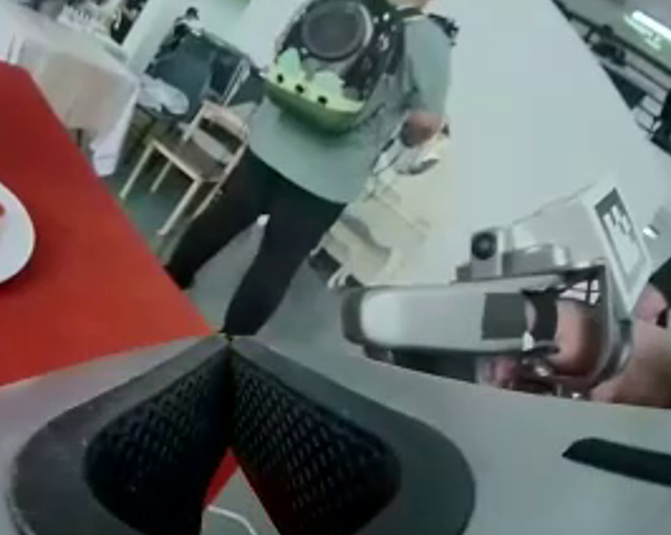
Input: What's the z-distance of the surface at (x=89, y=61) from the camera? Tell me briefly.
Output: The camera is separated from the surface at (x=89, y=61) by 107.4 centimetres.
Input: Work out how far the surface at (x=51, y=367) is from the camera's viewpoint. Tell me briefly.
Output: The surface at (x=51, y=367) has a depth from the camera of 20.7 centimetres.
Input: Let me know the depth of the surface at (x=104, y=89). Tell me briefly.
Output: From the viewpoint of this photo, the surface at (x=104, y=89) is 120.7 centimetres away.
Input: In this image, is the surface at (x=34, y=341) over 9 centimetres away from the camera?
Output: yes
